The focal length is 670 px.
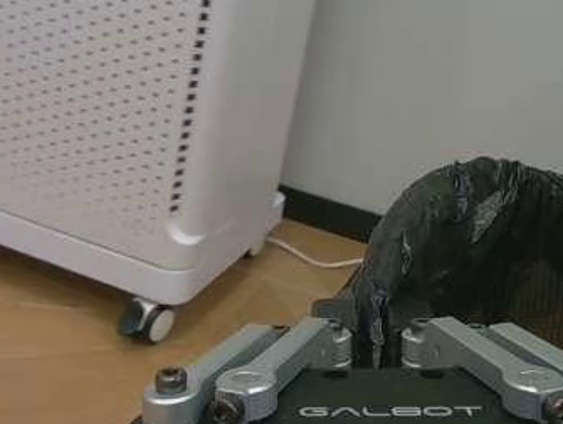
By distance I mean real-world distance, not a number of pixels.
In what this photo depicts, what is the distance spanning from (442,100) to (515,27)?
0.533 ft

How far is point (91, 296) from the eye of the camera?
2.873ft

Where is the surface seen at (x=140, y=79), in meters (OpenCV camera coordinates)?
(-0.148, -0.140, 0.706)

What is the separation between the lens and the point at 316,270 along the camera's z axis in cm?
106.5

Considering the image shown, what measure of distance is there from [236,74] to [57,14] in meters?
0.202

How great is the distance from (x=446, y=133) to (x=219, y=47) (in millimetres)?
533

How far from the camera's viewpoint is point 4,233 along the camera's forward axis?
0.824m

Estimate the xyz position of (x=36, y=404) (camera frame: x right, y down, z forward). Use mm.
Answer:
(-237, 186, 683)

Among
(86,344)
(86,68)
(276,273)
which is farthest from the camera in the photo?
(276,273)

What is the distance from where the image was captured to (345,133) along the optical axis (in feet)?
3.779

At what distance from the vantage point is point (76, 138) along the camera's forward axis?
2.479 feet

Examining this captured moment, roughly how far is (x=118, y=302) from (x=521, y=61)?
0.698 metres

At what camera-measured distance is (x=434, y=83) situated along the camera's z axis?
1070mm

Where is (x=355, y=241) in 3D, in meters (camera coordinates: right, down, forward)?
(0.134, 0.051, 1.181)

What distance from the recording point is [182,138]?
714mm

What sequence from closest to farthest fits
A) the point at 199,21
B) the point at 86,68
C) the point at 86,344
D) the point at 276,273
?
the point at 199,21, the point at 86,68, the point at 86,344, the point at 276,273

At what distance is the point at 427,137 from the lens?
1.101m

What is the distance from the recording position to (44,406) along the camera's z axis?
2.240 ft

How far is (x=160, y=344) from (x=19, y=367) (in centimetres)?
15.5

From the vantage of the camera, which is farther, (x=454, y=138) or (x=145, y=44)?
(x=454, y=138)

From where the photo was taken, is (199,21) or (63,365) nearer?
(199,21)

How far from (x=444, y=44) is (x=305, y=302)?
1.540 feet
